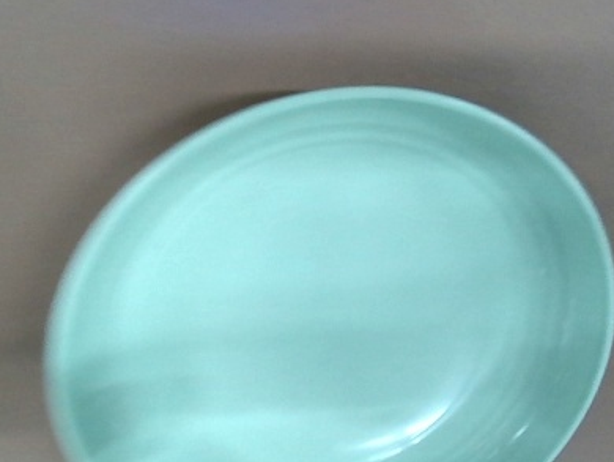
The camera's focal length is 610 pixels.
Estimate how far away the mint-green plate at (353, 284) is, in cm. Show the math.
True size ~ 19.1 cm
Edge pixels: (54, 305), (612, 323)
Size in the image = sqrt((612 - 54)**2 + (323 - 305)**2) = 558 px
Distance = focal length * true size / size in the image = 610 * 19.1 / 558 = 20.9 cm
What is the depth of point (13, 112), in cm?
17.8
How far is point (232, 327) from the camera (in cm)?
21.8
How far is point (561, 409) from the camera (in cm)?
24.5
